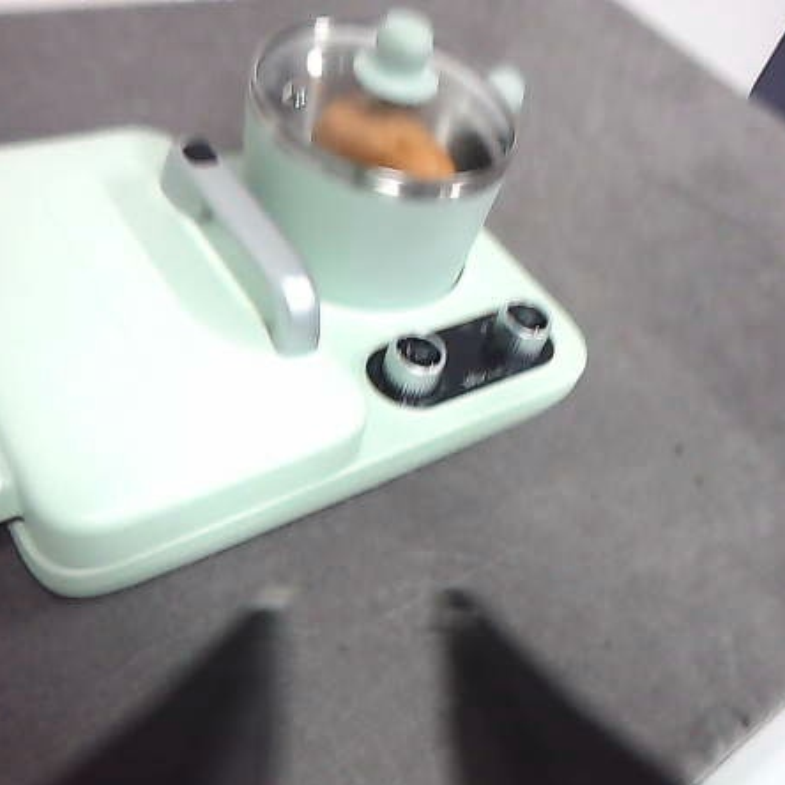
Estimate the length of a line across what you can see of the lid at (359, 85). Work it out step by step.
Actual size ≈ 15.4 cm
Opposite edges: (267, 45), (510, 151)
Apparent size = sqrt((510 - 267)^2 + (151 - 45)^2) = 265 px
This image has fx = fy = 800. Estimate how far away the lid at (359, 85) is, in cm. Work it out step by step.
Depth = focal length * actual size / apparent size = 800 * 15.4 / 265 = 46.5 cm
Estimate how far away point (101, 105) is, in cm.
64.9
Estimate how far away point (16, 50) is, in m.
0.673
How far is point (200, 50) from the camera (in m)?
0.736
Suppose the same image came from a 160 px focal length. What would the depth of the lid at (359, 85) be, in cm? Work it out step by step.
Depth = focal length * actual size / apparent size = 160 * 15.4 / 265 = 9.3 cm
